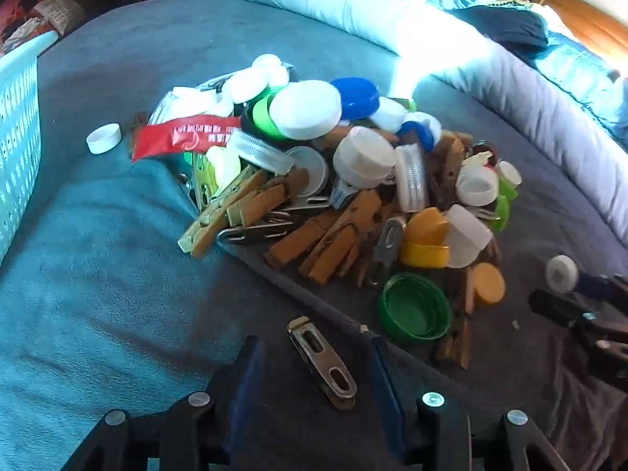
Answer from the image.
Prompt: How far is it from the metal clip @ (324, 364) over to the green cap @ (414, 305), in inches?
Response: I'd say 2.5 inches.

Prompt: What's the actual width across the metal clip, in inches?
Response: I'd say 0.5 inches.

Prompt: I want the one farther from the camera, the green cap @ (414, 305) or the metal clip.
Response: I'd go with the green cap.

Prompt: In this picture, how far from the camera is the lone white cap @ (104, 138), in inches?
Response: 6.6 inches from the camera.

